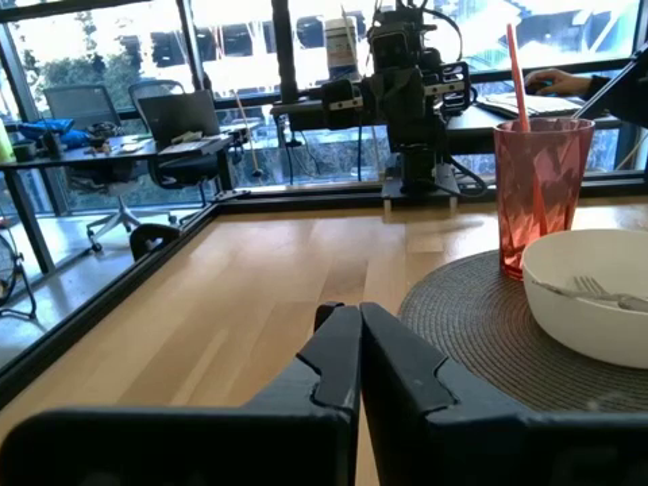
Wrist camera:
- So how far away from us is point (191, 42) in this picture? I need it in m. Answer in JSON.
- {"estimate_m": 3.33}
- So how far away from us is point (393, 27) in this picture? I need it in m. Answer in JSON.
- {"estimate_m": 0.53}
- What distance separates point (620, 23) from the camera? I need it in m. Answer in JSON.
- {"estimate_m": 2.94}
- Looking at this photo, what's the depth of point (348, 236)? I need it in m. Answer in JSON.
- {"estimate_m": 0.66}
- Of the two, point (115, 31) and point (375, 226), which one is farther back? Answer in JSON.
- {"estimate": "point (115, 31)"}
- Can you tell how far point (219, 95) is from the camera? I need it in m. Answer in JSON.
- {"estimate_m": 3.47}
